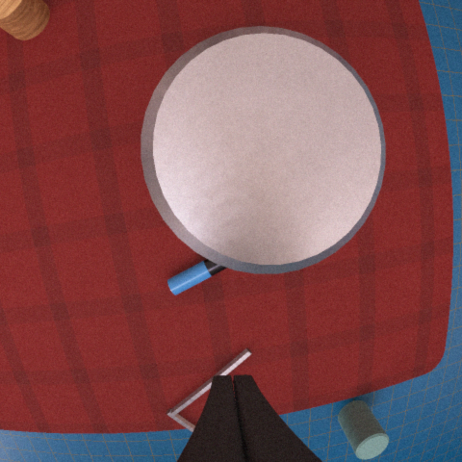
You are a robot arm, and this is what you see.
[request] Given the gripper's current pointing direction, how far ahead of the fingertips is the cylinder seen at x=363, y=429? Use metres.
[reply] 0.071
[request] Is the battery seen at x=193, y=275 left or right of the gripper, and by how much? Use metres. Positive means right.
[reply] -0.015
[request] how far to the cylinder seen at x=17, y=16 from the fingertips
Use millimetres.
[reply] 212
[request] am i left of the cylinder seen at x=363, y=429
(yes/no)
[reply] Yes.
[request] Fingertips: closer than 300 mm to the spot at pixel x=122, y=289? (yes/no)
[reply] Yes.
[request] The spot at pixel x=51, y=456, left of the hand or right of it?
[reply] left
